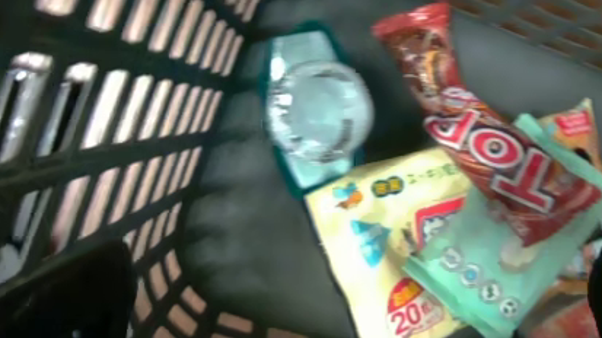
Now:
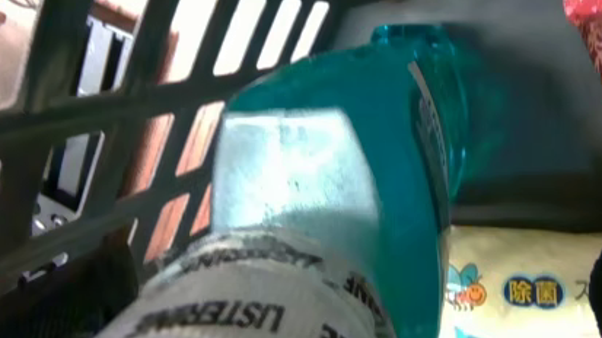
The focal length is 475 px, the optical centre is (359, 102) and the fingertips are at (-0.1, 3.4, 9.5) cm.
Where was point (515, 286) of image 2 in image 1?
[377, 185]
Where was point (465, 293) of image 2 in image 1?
[351, 198]
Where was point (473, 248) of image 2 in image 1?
[351, 175]
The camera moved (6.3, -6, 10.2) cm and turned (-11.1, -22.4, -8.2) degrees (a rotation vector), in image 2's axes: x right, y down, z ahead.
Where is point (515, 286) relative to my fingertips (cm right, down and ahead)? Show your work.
Match in image 1: (377, 185)
Lens distortion: small
Without the rotation = (377, 185) rotated by (11.1, 22.4, 8.2) degrees = (567, 111)
Parallax in y = 111 - 286 = -175 px
Pixels from centre = 111 - 102 = 9 px
Depth = (focal length * move down - pixels from centre * move ahead) / parallax = (475 * (-6) - 9 * 10.2) / (-175) = (-2850 - 91.8) / (-175) = -2941.8 / (-175) = 16.8 cm
Right of the camera = (x - centre x) * depth / focal length = (515 - 359) * 16.8 / 475 = 5.5 cm
Down from the camera = (y - centre y) * depth / focal length = (286 - 102) * 16.8 / 475 = 6.5 cm
From the fingertips = (right, down, depth) - fingertips = (5.5, 6.5, 16.8) - (-0.1, 3.4, 9.5) = (5.6, 3.1, 7.3) cm
Would closing now pinch that exact spot? no
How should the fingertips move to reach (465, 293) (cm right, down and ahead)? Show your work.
Match in image 1: (351, 198)
Lens distortion: small
Without the rotation = (351, 198) rotated by (11.1, 22.4, 8.2) degrees = (535, 119)
Parallax in y = 119 - 293 = -174 px
Pixels from centre = 119 - 102 = 17 px
Depth = (focal length * move down - pixels from centre * move ahead) / parallax = (475 * (-6) - 17 * 10.2) / (-174) = (-2850 - 173.4) / (-174) = -3023.4 / (-174) = 17.4 cm
Right of the camera = (x - centre x) * depth / focal length = (465 - 359) * 17.4 / 475 = 3.9 cm
Down from the camera = (y - centre y) * depth / focal length = (293 - 102) * 17.4 / 475 = 7.0 cm
From the fingertips = (right, down, depth) - fingertips = (3.9, 7.0, 17.4) - (-0.1, 3.4, 9.5) = (4.0, 3.6, 7.9) cm
Would closing now pinch that exact spot? no
